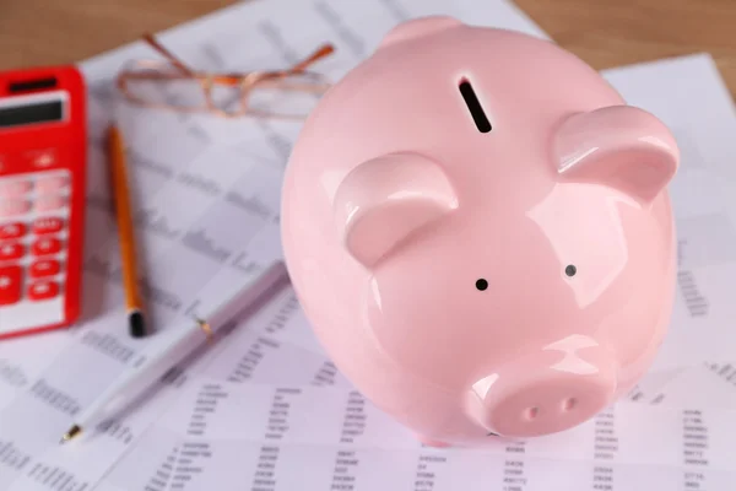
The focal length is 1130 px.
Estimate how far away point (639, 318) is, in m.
0.39
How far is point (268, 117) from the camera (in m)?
0.61
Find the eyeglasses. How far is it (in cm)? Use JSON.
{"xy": [222, 86], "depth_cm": 62.1}
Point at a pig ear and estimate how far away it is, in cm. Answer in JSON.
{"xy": [389, 203], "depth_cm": 36.2}
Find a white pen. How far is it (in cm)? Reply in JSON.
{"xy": [172, 352], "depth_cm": 50.1}
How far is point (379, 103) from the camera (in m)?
0.41
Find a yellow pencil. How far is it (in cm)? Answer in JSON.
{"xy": [125, 236], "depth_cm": 54.9}
